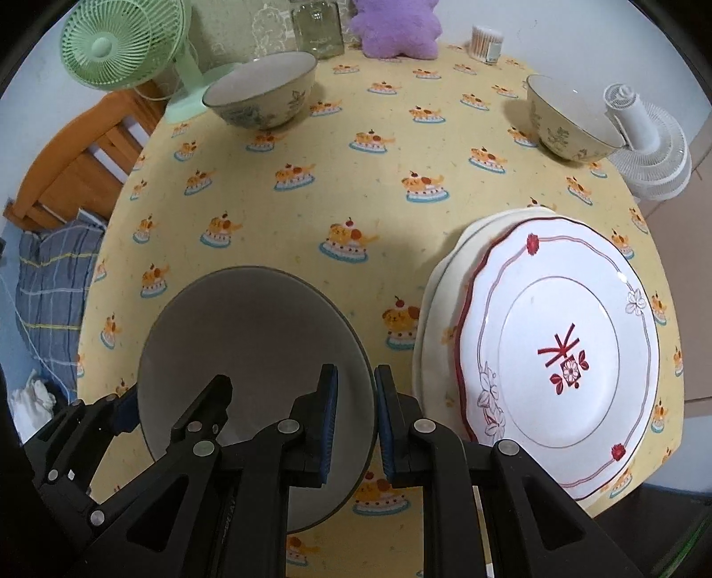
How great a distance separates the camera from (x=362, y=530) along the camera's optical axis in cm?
13.9

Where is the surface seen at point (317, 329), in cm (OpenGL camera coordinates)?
(-1.7, -1.1, -12.7)

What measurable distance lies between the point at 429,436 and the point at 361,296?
4.92 inches

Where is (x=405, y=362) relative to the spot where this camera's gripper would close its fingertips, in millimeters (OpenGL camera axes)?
(32, 0, -43)

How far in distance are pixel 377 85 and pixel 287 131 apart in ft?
0.458

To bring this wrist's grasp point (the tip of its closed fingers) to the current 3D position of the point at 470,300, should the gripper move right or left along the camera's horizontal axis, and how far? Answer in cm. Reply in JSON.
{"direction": "right", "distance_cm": 5.6}

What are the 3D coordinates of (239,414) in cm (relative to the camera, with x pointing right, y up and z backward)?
(-6.9, -6.6, -14.5)

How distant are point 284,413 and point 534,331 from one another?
159 millimetres

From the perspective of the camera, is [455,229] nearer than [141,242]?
Yes

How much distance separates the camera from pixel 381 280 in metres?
0.190

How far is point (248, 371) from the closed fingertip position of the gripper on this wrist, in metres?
0.066

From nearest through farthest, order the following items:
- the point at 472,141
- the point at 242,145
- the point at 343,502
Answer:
1. the point at 343,502
2. the point at 472,141
3. the point at 242,145

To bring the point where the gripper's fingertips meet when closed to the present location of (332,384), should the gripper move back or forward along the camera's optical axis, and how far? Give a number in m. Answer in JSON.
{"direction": "back", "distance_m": 0.028}

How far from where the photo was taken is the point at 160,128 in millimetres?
302

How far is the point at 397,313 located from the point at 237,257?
0.436 feet

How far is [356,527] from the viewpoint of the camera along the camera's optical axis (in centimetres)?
14.0

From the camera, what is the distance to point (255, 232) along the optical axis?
0.212 metres

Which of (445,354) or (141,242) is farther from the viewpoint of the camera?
(141,242)

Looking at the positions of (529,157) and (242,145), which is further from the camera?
(242,145)

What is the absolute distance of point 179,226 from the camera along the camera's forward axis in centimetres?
22.5

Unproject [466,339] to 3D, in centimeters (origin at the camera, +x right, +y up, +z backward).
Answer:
(5.3, -1.7, -12.2)

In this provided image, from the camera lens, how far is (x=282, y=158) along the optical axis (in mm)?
236

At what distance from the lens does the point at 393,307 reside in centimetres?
18.3

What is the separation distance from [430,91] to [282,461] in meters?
0.382

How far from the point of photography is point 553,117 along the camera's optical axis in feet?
0.525

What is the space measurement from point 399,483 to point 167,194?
33.6cm

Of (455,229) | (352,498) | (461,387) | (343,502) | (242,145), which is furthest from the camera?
(242,145)
